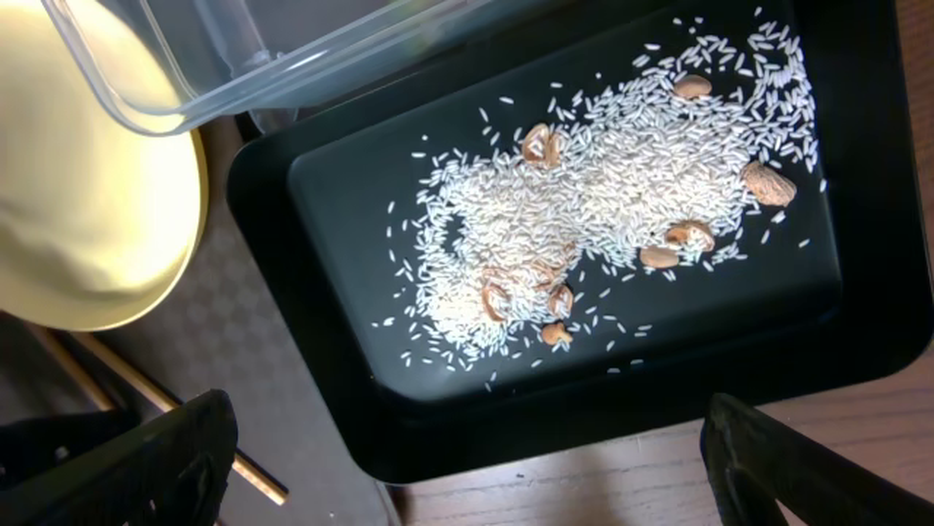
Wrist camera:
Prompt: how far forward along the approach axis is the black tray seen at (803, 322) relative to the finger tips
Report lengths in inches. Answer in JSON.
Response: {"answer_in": 5.2}

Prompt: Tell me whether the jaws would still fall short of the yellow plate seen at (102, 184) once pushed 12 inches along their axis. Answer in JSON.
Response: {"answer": false}

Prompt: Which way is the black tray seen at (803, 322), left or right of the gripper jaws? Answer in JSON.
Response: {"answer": "right"}

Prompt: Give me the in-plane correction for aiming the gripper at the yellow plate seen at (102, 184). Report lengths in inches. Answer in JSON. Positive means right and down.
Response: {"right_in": -8.0, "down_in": 0.0}

